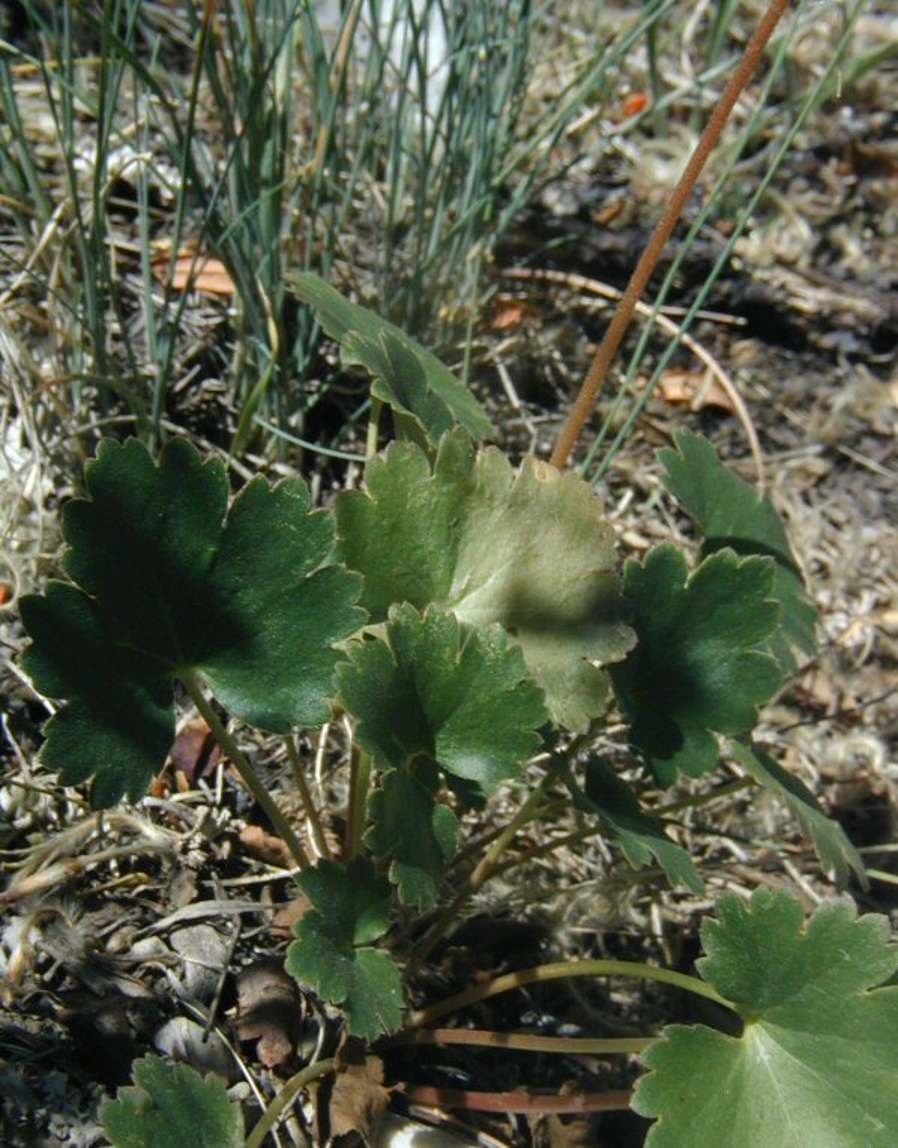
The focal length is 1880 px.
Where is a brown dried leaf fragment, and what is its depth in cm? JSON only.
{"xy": [269, 1012], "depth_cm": 25.1}
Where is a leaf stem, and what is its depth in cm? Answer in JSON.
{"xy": [563, 974], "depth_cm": 23.7}
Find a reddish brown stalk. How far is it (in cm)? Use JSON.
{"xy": [514, 1100], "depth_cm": 23.9}
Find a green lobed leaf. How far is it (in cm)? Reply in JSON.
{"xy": [182, 610], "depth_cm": 22.8}
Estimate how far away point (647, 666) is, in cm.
24.6
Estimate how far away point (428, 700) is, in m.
0.225
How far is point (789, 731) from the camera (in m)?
0.318
